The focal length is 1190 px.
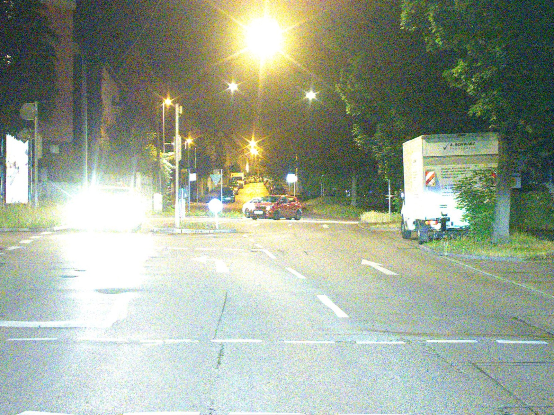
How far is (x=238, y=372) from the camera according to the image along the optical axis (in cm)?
994

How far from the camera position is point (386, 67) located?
4360cm

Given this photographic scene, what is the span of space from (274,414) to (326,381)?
1.53m

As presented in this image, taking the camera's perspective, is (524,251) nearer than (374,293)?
No

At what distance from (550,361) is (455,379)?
56.5 inches

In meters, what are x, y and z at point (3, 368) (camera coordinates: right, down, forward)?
(-2.33, 1.36, 10.12)

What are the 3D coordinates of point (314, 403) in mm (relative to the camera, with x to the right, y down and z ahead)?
(273, 1407, 8594)

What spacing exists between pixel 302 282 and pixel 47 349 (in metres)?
8.62

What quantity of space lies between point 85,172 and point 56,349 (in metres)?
58.9

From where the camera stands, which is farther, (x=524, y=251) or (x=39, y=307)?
(x=524, y=251)

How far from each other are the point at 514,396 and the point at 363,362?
1964mm

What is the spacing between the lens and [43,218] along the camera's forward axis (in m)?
38.8

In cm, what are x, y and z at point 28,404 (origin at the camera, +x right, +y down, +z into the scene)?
(-177, 140, 844)

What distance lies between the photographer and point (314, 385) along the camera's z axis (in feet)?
30.6

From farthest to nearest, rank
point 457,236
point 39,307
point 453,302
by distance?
point 457,236, point 453,302, point 39,307

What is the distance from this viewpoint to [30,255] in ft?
83.2

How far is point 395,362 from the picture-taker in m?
10.7

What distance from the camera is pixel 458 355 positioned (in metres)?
11.1

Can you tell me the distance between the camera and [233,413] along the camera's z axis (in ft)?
26.8

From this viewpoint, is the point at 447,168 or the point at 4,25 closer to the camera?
the point at 447,168

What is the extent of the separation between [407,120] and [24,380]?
3460 cm

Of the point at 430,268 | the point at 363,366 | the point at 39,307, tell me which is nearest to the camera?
the point at 363,366

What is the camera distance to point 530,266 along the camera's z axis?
78.4 ft
